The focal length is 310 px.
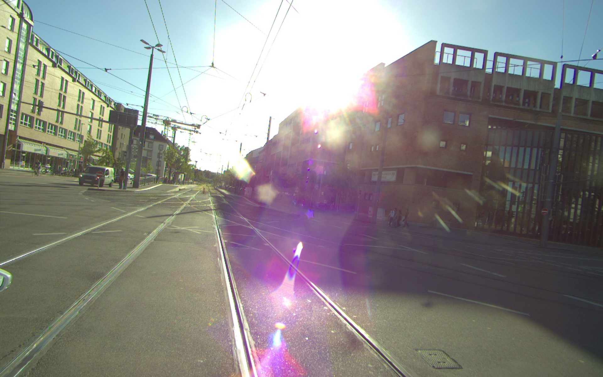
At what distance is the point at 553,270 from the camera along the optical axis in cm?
1157

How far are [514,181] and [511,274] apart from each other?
101 ft

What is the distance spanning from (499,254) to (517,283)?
7.86m

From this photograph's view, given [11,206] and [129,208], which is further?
[129,208]

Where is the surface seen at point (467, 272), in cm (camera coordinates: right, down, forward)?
(465, 205, 877)

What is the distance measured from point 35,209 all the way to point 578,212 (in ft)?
145

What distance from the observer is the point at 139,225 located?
9194mm

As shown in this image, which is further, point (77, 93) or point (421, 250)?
point (77, 93)

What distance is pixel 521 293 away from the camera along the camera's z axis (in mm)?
7042

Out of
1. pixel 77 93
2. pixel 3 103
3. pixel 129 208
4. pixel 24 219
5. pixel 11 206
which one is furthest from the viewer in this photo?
pixel 77 93

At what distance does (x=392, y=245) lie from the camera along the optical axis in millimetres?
12416

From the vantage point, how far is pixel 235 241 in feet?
28.1

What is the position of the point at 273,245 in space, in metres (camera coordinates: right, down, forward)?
(-0.82, 1.32, 8.76)

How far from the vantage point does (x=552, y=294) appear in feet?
24.1

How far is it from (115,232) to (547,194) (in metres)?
33.6

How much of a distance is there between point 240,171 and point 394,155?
81.7 feet

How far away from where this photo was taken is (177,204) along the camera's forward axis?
18.4 m

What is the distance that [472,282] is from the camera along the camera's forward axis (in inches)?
293

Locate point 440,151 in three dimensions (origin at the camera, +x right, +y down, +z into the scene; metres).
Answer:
(15.50, -4.91, 34.87)

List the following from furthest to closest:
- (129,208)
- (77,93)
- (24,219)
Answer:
(77,93) → (129,208) → (24,219)

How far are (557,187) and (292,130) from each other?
55898 millimetres

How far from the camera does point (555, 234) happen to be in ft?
109

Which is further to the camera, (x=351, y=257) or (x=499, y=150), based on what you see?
(x=499, y=150)
